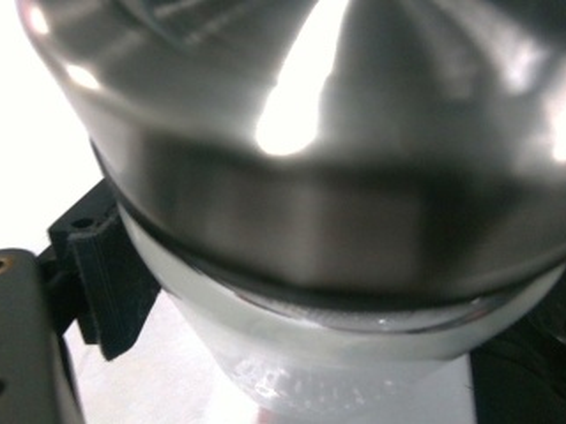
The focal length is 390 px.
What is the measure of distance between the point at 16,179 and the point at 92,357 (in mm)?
138

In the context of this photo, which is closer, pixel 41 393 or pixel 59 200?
pixel 41 393

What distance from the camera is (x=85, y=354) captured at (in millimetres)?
199

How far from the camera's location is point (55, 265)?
0.254ft

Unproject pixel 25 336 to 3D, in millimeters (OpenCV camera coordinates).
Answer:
(-37, 18, 57)

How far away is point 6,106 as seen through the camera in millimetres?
300

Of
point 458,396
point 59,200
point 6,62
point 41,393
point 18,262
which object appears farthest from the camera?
point 6,62

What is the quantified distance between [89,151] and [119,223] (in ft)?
0.750

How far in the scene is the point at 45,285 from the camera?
2.76 inches

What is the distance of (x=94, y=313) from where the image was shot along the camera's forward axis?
3.14 inches

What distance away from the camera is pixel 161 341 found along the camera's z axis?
0.673 feet

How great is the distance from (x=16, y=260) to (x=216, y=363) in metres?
0.147

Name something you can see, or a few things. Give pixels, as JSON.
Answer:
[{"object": "jar", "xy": [317, 292]}]

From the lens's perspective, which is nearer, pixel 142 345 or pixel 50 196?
pixel 142 345

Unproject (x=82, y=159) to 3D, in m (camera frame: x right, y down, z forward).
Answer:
(-0.140, -0.036, 0.275)

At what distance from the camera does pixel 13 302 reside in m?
0.063

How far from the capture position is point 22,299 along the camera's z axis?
6.4cm

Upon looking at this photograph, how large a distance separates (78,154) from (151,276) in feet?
0.733
